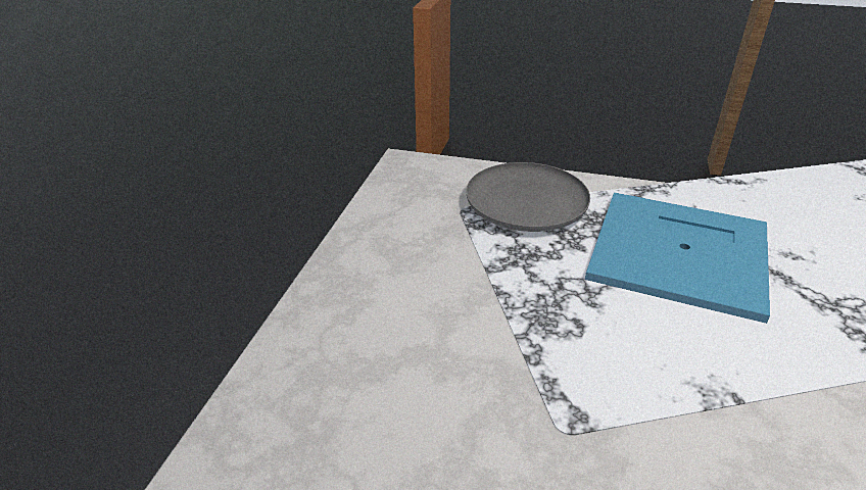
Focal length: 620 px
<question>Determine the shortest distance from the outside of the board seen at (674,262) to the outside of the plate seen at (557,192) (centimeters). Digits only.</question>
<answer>2.1</answer>
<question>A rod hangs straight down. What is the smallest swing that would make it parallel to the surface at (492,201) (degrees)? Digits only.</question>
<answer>90</answer>
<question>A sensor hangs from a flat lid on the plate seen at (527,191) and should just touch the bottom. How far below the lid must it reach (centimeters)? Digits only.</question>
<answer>1.5</answer>
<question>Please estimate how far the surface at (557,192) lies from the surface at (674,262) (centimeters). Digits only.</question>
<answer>17.4</answer>
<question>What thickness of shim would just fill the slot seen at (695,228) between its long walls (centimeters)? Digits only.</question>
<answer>2.3</answer>
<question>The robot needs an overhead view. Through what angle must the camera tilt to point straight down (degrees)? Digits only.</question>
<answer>54</answer>
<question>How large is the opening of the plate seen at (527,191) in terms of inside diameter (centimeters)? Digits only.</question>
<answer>13.9</answer>
